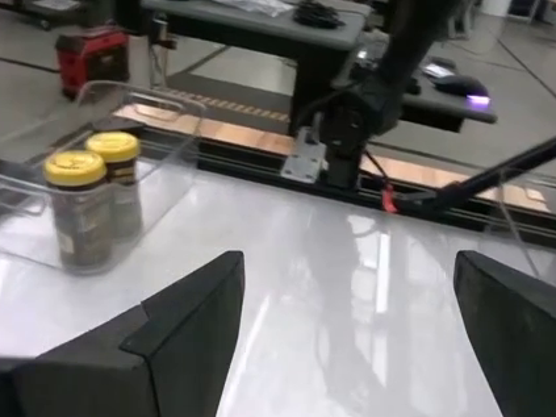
**Question:** Where's the jar seen at (74, 169) relative to the claw, left or right?
**Answer:** Left

